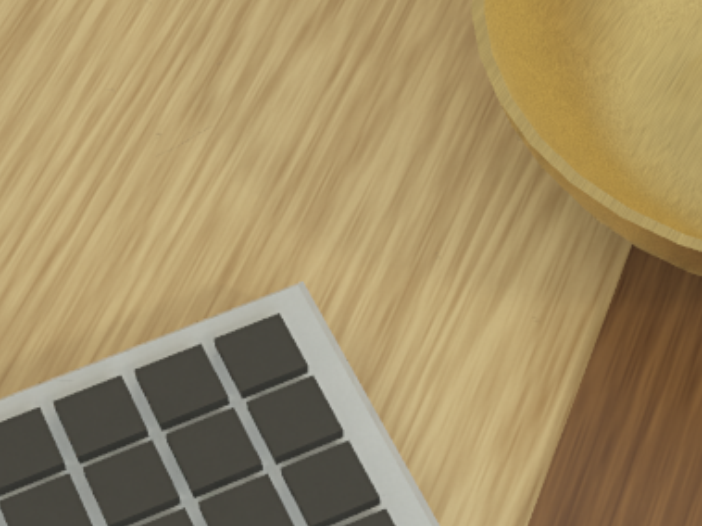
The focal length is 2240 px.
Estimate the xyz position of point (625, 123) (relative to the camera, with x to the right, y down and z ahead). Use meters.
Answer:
(0.068, -0.035, 0.552)

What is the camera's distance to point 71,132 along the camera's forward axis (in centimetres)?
56.8

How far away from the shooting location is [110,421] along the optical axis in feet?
1.61

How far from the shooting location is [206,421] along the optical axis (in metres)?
0.49

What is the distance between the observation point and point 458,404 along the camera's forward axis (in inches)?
20.15

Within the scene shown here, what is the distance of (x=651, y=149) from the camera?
547mm

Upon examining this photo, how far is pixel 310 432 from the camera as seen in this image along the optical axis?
1.597 ft

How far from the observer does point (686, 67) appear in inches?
22.20

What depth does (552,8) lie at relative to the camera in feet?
1.82

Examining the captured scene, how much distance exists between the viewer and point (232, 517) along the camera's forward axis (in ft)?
1.56
